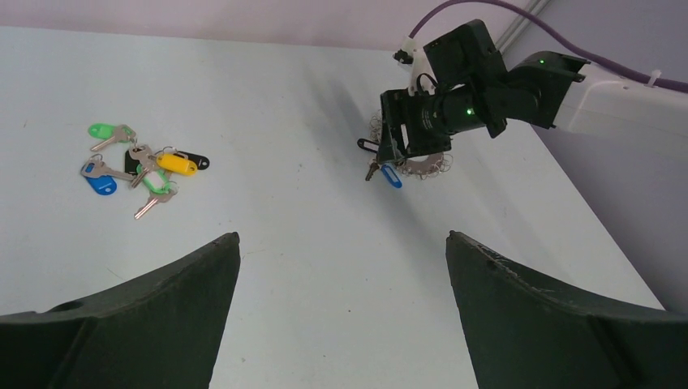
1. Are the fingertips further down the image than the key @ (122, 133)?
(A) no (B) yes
B
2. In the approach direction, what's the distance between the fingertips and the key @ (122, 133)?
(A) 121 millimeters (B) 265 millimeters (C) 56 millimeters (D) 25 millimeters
B
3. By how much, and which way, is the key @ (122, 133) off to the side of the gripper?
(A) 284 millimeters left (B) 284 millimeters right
A
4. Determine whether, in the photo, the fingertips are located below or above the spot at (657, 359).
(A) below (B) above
B
